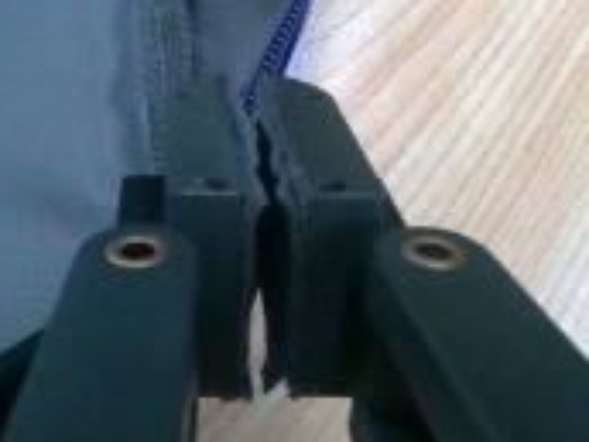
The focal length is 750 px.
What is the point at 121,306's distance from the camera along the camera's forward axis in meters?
0.067

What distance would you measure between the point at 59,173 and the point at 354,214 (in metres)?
0.058

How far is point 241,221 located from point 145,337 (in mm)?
24

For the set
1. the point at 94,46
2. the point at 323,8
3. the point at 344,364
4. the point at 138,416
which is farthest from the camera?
the point at 323,8

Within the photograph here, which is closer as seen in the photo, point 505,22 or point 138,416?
point 138,416

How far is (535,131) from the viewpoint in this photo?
0.512 ft

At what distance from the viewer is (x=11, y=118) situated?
0.121 m

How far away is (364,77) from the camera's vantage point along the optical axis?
5.97 inches

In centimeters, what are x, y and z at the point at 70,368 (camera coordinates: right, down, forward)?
(-1.8, 1.2, 6.0)

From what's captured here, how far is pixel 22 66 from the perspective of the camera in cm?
12.5

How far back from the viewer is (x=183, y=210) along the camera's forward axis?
8.3 cm

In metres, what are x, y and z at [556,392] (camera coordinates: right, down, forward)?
(0.020, 0.013, 0.061)

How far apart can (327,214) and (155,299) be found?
0.023 m

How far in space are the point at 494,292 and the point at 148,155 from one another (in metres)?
0.069

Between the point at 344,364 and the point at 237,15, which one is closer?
the point at 344,364

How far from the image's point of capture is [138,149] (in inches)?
4.86

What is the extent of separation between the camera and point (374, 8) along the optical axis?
158 millimetres

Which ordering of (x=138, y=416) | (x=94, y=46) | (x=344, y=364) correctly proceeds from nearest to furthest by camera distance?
(x=138, y=416) < (x=344, y=364) < (x=94, y=46)

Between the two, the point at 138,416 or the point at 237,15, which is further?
the point at 237,15

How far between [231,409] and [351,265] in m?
0.051

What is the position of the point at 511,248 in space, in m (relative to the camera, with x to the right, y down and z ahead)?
(0.040, 0.005, 0.146)

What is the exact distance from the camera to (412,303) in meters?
0.071

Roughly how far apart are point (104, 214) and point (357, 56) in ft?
0.212
